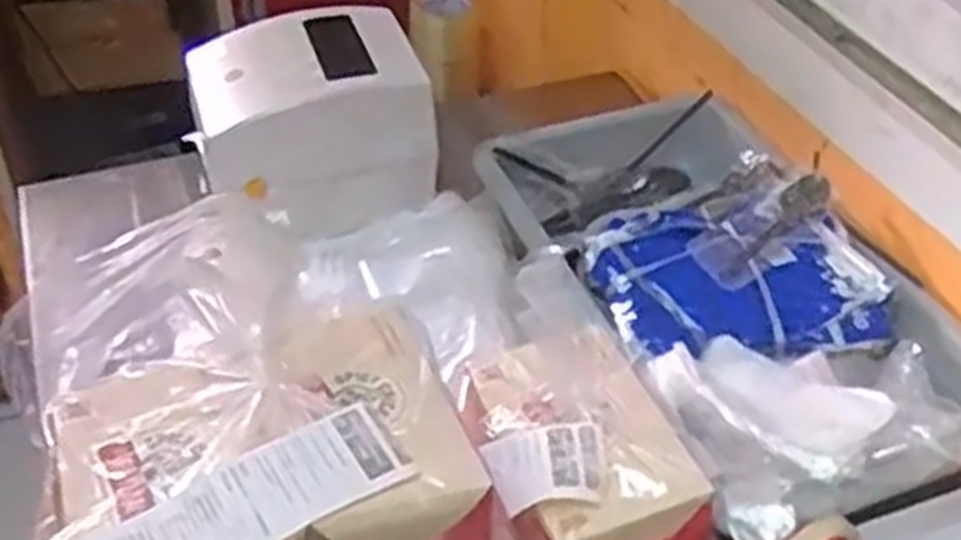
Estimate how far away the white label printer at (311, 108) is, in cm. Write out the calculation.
Opposite edges: (192, 138), (438, 138)
True span ≈ 24.2 cm
Apparent span = 438 - 192 = 246 px
Focal length ≈ 1120 px
Distance = focal length · true span / apparent span = 1120 · 24.2 / 246 = 110.2 cm
